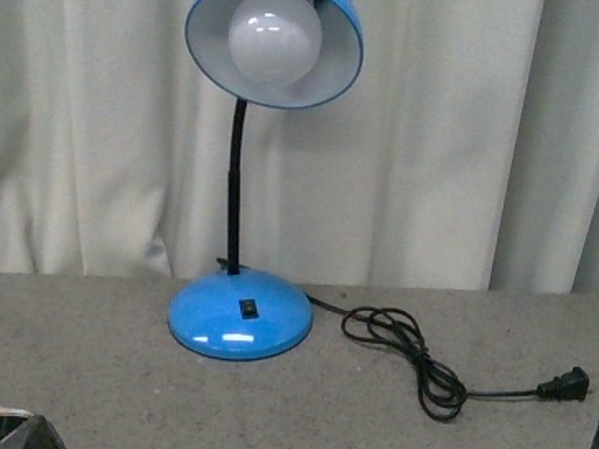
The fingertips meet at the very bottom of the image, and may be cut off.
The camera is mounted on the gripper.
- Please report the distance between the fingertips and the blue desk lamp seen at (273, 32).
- 35.2 centimetres
